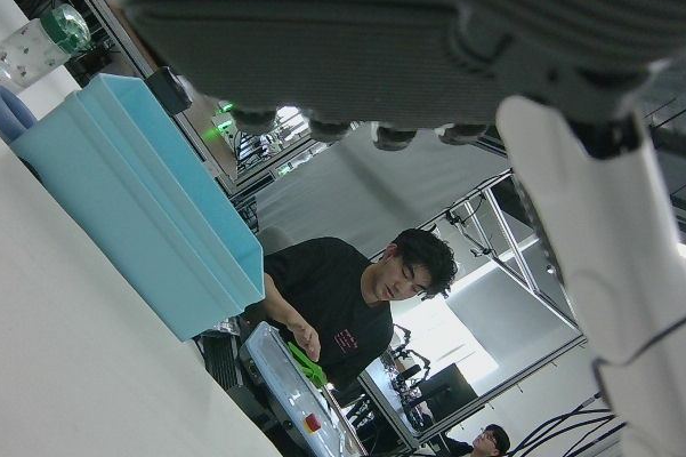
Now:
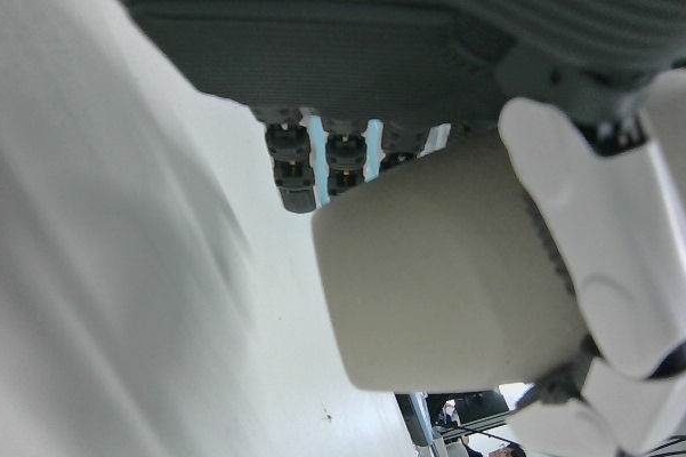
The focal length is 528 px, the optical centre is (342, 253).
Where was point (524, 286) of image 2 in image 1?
out of view
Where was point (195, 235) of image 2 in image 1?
out of view
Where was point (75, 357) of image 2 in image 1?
out of view
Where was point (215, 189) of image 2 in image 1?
out of view
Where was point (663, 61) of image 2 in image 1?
on the gripper
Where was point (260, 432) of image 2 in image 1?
out of view
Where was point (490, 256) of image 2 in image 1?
out of view
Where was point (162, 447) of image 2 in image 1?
out of view
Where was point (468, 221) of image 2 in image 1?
out of view
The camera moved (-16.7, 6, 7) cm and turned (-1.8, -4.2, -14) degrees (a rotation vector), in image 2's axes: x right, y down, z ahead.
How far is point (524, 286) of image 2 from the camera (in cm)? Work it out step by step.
Same point in image 1: out of view, so can't triangulate
Depth ≈ 10.0 cm
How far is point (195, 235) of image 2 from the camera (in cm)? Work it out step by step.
Same point in image 1: out of view, so can't triangulate
Depth ≈ 21.3 cm
